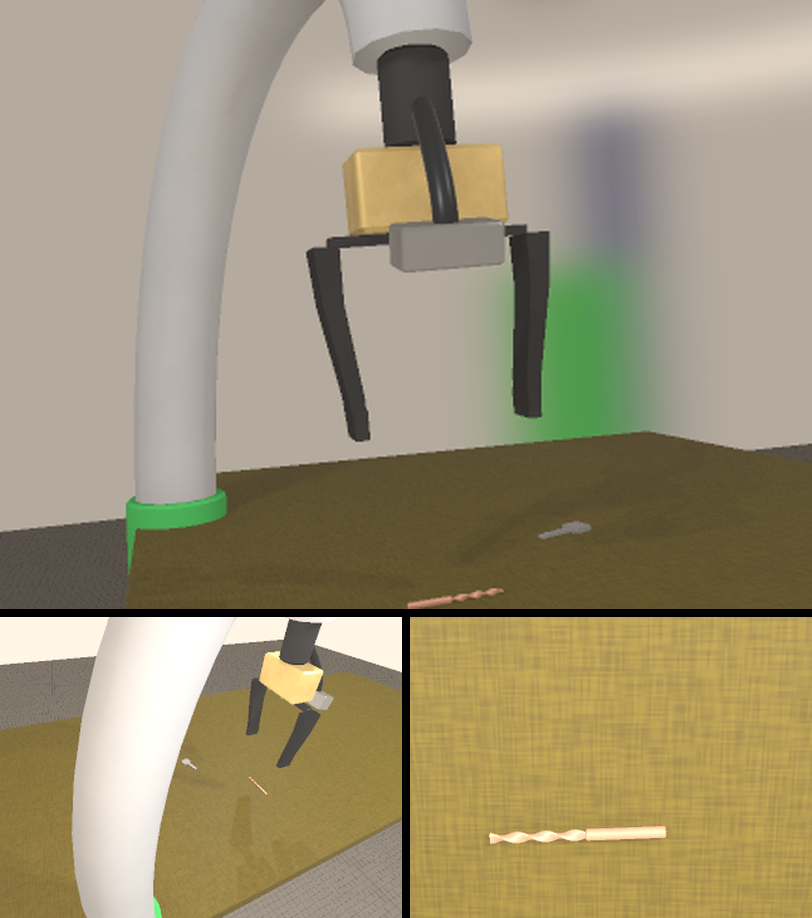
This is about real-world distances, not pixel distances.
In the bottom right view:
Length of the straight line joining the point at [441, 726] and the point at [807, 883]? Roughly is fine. 5 inches.
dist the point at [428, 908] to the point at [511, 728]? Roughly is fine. 3 inches.
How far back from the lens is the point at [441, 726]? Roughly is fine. 8 inches.
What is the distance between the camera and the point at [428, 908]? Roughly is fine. 8 inches.
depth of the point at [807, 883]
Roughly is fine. 8 inches.
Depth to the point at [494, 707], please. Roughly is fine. 8 inches.
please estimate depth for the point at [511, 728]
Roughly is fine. 8 inches.
